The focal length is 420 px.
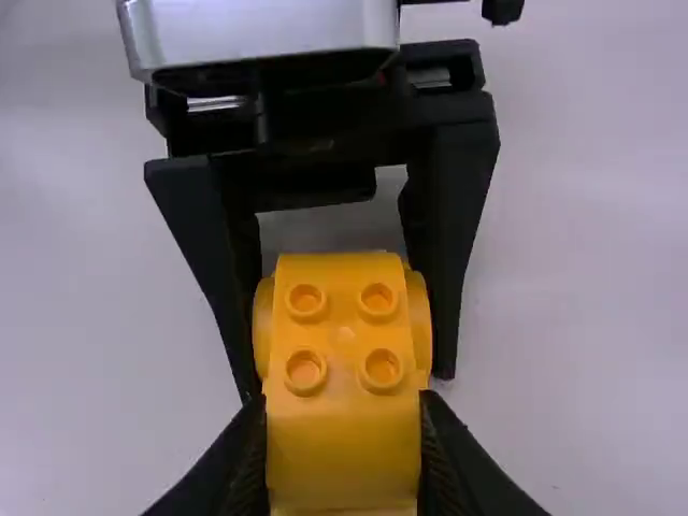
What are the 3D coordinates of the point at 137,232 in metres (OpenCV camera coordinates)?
(-0.094, -0.014, 0.190)

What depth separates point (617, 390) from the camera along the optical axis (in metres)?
0.139

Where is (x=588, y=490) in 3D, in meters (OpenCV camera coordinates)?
(0.072, 0.068, 0.124)

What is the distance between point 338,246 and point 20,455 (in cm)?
13.3

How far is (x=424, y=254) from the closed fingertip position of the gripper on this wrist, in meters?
0.059

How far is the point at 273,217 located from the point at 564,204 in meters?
0.128

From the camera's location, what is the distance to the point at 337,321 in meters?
0.095

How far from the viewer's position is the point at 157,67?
67 mm

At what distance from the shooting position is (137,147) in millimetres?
222

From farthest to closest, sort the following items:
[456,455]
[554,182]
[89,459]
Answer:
[554,182]
[89,459]
[456,455]

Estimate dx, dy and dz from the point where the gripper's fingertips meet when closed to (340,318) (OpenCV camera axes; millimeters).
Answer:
(-2, -22, 0)

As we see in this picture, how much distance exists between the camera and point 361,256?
0.107 metres

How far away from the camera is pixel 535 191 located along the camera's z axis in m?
0.187

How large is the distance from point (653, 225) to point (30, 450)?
0.249 metres

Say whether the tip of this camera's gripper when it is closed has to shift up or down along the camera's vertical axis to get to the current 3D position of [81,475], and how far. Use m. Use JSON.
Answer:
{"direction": "down", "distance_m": 0.034}

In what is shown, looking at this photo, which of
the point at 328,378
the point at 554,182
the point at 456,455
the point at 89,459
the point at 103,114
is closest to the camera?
the point at 456,455

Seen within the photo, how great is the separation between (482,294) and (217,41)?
12.9 centimetres

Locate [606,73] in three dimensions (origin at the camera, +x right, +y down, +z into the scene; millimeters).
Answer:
(144, -104, 230)

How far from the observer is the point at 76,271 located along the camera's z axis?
180 mm

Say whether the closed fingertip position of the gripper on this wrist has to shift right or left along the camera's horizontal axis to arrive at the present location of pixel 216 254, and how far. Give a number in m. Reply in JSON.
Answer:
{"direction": "left", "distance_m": 0.036}

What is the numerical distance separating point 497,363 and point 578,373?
2.7 cm

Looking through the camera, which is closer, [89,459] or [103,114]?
[89,459]

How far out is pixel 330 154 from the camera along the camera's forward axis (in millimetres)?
130

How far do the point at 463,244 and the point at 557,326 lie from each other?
2.32 inches

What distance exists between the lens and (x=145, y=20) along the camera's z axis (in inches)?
2.55

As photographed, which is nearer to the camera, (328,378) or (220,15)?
(220,15)

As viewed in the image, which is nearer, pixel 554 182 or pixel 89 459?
pixel 89 459
